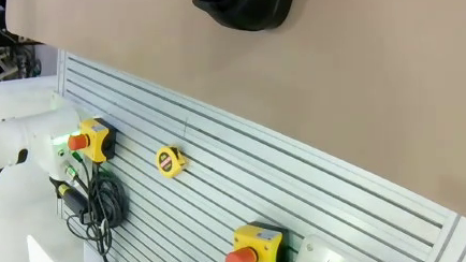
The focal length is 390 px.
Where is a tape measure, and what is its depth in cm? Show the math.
Location: (171, 162)
Endpoints: (161, 148), (178, 173)
Size in pixels = √((178 − 161)² + (173 − 148)²) = 30 px
Real size ≈ 6.1 cm
Depth = focal length × real size / size in pixels = 390 × 6.1 / 30 = 79.3 cm
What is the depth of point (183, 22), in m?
0.492
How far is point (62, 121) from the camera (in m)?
0.925
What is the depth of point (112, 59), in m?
0.614
